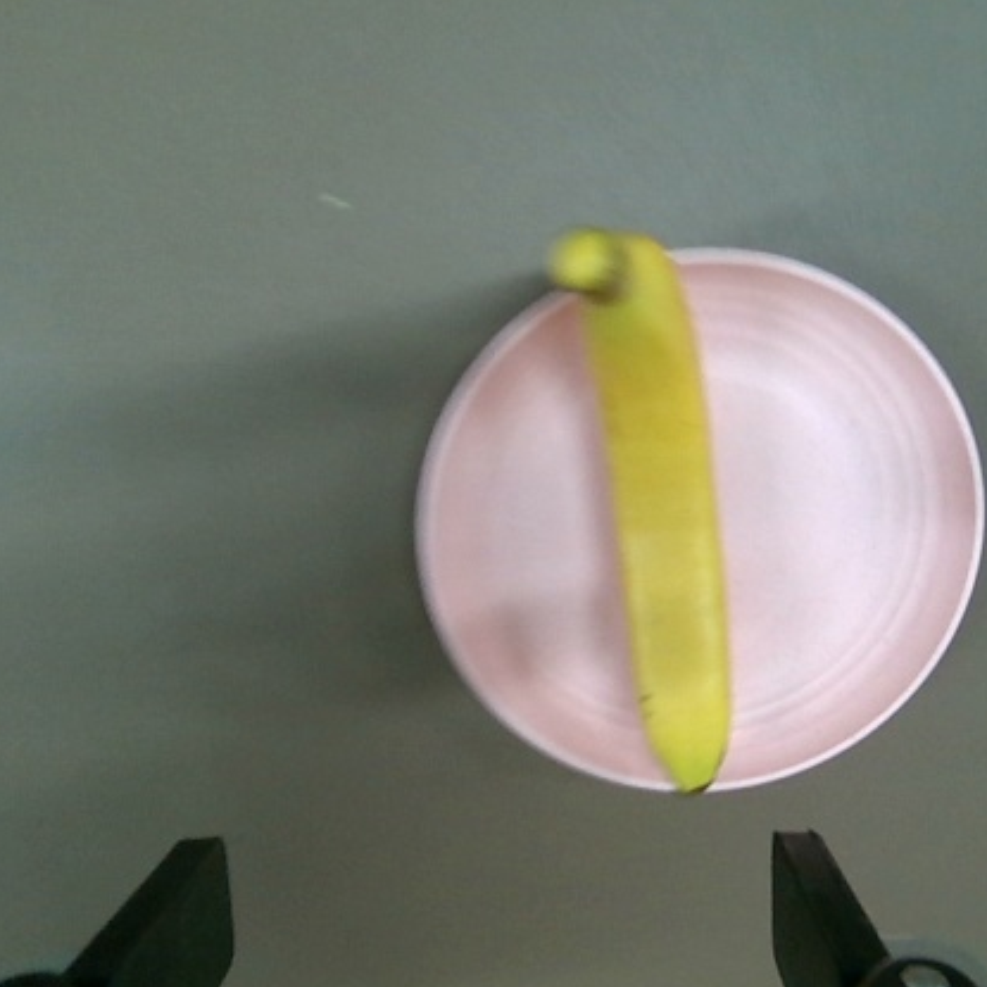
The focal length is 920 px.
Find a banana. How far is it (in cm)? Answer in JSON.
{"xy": [638, 331], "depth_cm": 29.0}
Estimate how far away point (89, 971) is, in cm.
11.4
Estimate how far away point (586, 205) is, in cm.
32.8
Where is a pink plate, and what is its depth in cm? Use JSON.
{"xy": [850, 486], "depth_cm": 34.6}
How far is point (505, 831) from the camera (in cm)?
39.1
